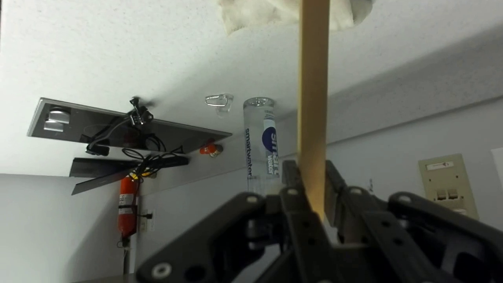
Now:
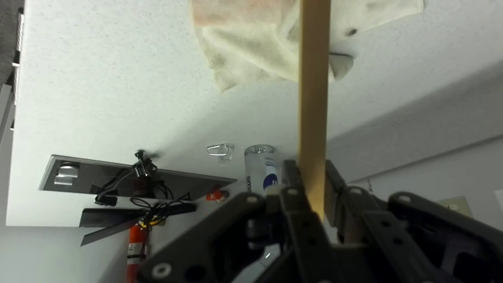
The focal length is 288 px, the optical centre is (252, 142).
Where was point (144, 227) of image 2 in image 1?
[135, 179]
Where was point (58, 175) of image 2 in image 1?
[48, 120]
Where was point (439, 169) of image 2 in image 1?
[440, 127]
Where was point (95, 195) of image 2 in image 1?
[86, 144]
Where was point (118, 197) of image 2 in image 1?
[110, 147]
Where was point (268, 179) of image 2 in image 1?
[267, 133]
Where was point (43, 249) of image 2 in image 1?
[33, 196]
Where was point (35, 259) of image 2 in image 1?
[26, 206]
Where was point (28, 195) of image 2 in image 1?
[15, 141]
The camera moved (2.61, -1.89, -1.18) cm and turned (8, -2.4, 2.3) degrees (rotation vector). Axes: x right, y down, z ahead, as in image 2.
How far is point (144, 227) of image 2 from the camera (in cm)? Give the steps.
In image 1: (135, 179)
Lens distortion: small
Corrected for the turn = (135, 179) rotated by (-8, 2.4, -2.3) degrees = (148, 225)
Parallax in x = 148 - 144 = 4 px, too small to triangulate
Depth ≈ 150.5 cm
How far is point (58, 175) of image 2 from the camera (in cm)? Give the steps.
In image 1: (48, 120)
Lens distortion: small
Corrected for the turn = (48, 120) rotated by (-8, 2.4, -2.3) degrees = (66, 168)
Parallax in x = 66 - 58 = 8 px, too small to triangulate
Depth ≈ 76.5 cm
